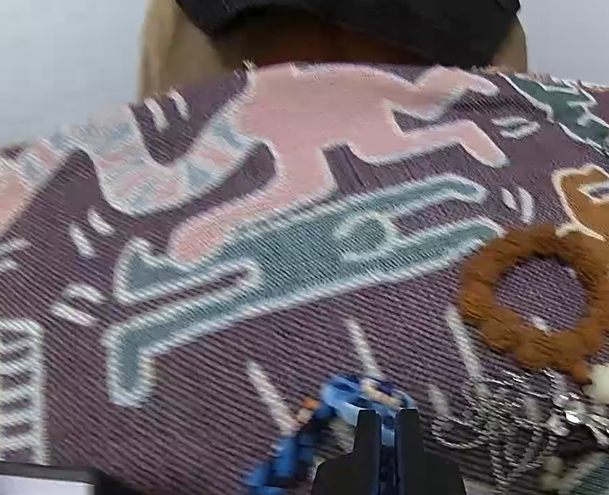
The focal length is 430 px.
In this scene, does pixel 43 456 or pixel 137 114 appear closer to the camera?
pixel 43 456

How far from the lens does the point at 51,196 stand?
10.61 inches

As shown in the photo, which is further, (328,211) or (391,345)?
(328,211)

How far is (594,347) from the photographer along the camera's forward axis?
16.6 centimetres

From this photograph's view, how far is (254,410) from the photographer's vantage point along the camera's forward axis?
169mm

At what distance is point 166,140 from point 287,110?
0.087m

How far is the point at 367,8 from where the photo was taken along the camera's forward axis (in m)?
0.486

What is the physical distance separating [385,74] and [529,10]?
3.361ft

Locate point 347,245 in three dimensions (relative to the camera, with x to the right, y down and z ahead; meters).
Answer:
(0.022, -0.001, 0.228)

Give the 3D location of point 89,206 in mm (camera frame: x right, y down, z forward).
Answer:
(-142, -31, 261)

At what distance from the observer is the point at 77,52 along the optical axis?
1.230m

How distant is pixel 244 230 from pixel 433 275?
0.104 metres

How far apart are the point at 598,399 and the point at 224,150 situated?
264 millimetres

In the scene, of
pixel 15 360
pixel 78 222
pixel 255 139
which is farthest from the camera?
pixel 255 139

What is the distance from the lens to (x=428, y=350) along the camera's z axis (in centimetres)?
18.5

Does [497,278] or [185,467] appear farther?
[497,278]

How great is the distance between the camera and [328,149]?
0.940ft

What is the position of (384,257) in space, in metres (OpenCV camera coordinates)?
(0.041, 0.005, 0.221)

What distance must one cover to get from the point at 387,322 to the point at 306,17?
1.411 ft

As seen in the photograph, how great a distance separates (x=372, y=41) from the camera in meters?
0.517

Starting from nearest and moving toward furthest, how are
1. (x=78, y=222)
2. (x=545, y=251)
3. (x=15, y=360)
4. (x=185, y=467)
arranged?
(x=185, y=467)
(x=15, y=360)
(x=545, y=251)
(x=78, y=222)

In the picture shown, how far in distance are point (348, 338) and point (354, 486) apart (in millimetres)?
110

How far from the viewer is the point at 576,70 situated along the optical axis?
0.883 metres
